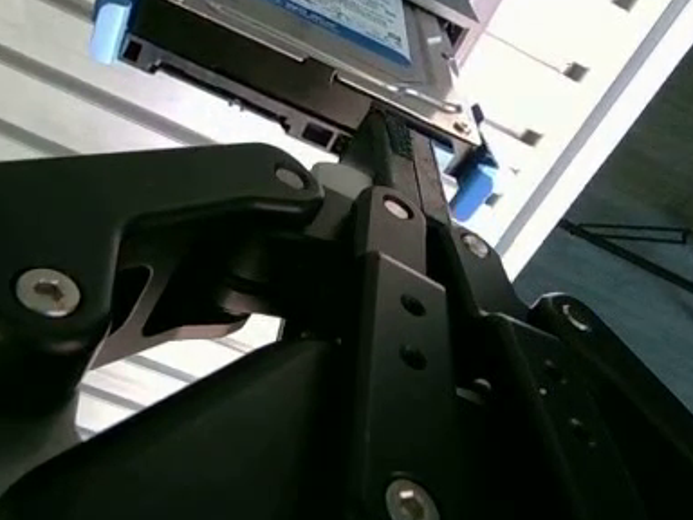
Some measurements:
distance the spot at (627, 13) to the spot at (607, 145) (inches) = 2.7
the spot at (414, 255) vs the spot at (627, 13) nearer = spot at (414, 255)
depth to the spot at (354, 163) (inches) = 5.9
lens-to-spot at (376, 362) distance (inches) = 3.2
